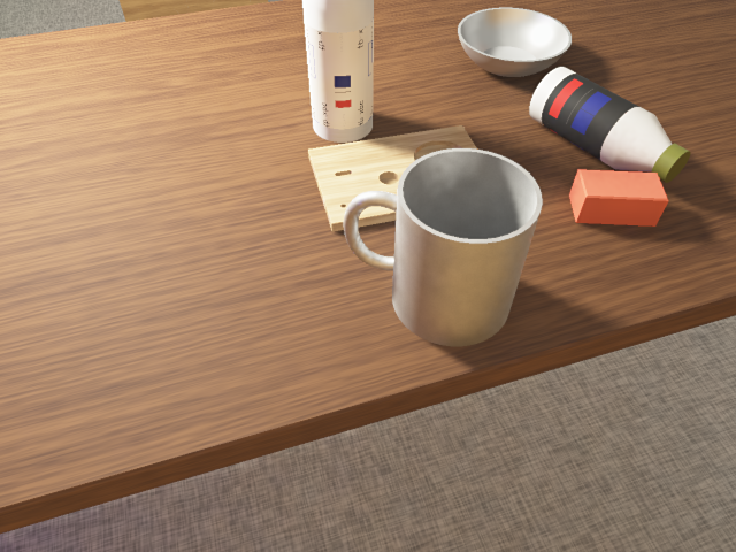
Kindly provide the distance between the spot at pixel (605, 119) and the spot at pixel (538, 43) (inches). Roughly 8 in.
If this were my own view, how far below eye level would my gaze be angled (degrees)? Roughly 49°.
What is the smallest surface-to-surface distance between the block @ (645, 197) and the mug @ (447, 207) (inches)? Roughly 4 in.
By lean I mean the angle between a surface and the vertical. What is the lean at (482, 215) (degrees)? Roughly 0°.
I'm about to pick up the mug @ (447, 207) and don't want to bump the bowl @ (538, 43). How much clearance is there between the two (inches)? Roughly 10 in.
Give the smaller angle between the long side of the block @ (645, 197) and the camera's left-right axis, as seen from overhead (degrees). Roughly 4°.
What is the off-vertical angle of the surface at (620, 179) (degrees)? Roughly 90°.
